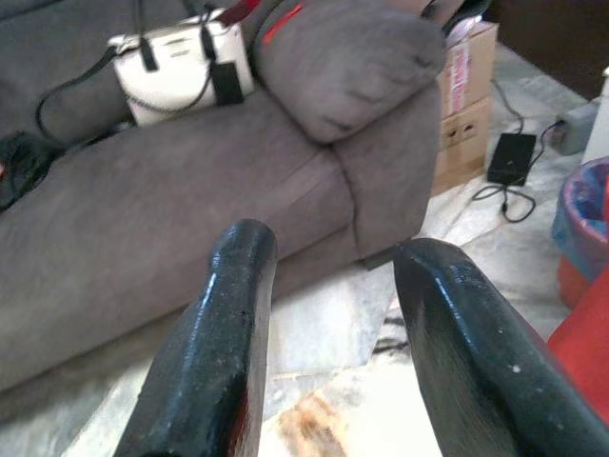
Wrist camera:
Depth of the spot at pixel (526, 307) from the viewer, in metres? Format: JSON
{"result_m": 0.853}
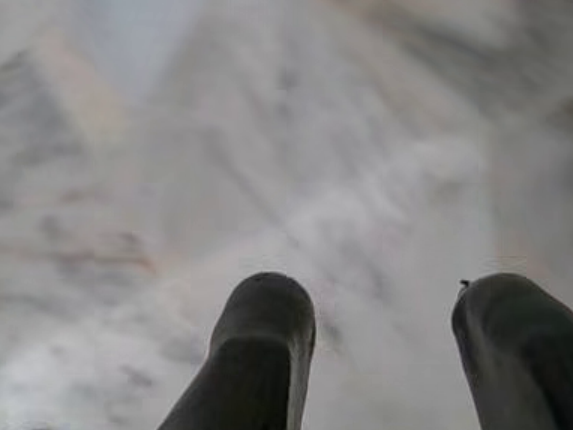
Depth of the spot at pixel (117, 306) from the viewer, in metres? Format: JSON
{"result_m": 0.687}
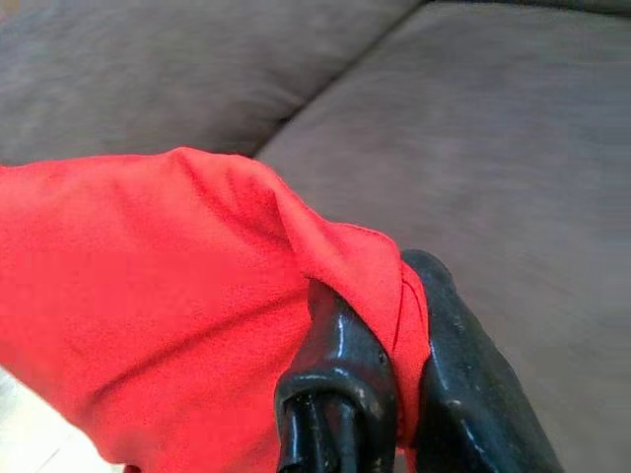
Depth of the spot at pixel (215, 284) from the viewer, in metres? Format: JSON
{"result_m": 0.116}
